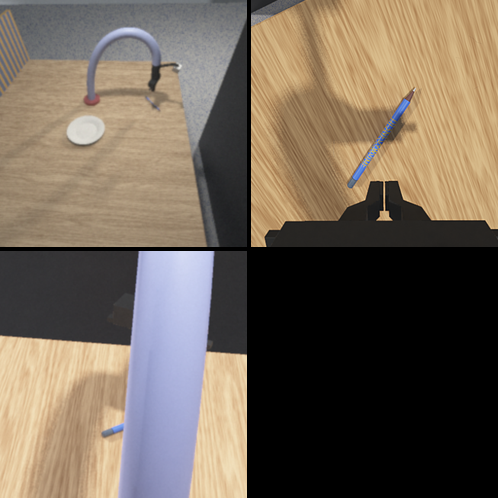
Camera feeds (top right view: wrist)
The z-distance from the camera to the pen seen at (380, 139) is 23.5 cm.
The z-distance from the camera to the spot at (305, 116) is 23.6 cm.
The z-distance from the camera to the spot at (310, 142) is 24.5 cm.
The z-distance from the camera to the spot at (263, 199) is 26.7 cm.
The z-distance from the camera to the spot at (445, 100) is 23.0 cm.
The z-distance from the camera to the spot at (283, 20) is 20.9 cm.
